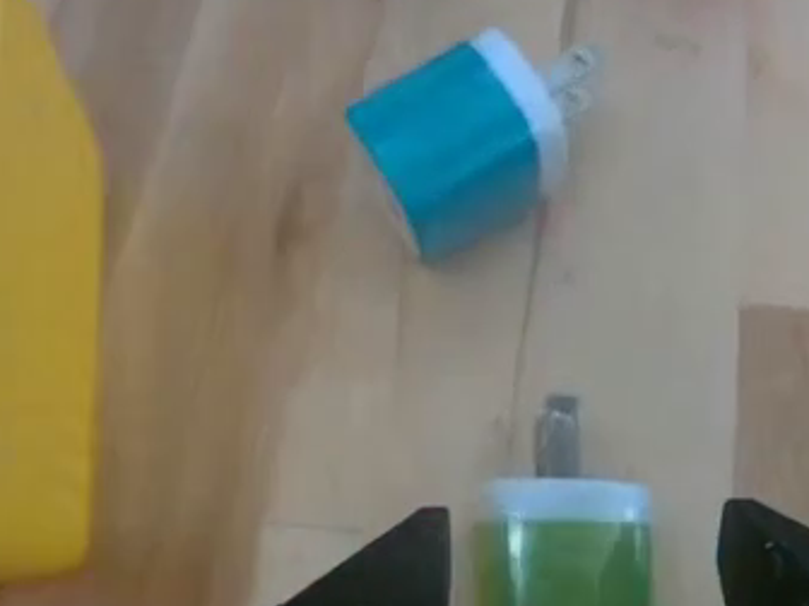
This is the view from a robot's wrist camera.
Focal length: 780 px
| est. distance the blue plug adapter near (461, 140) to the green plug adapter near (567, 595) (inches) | 3.2 |
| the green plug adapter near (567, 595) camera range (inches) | 4.4 |
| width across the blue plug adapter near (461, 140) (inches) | 1.3 |
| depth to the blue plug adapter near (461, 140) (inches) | 5.5 |
